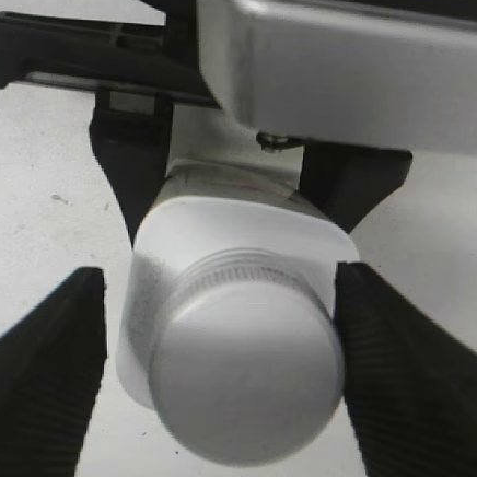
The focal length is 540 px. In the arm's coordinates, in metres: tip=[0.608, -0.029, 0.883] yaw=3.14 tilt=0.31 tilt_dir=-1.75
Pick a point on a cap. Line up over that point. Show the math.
Cap: at (245, 372)
Going straight down, the gripper lands at: (220, 306)
Gap right in the picture ≈ 0.003 m
Gap up in the picture ≈ -0.004 m
Picture right, in the arm's axes = (cos(yaw), sin(yaw)) = (cos(3.14), sin(3.14)) = (-1.000, 0.002)
Picture up, in the arm's axes = (-sin(yaw), cos(yaw)) = (-0.002, -1.000)
Move = gap right × picture right + gap up × picture up = 0.003 × (-1.000, 0.002) + (-0.004) × (-0.002, -1.000) = (-0.003, 0.004) m
New position = tip + move = (0.608, -0.029) + (-0.003, 0.004) = (0.605, -0.025) m
Length of the move = √((-0.003)² + 0.004²) = 0.005 m
Lined up before the move (within 0.02 m)? 0.005 < 0.02, so yes
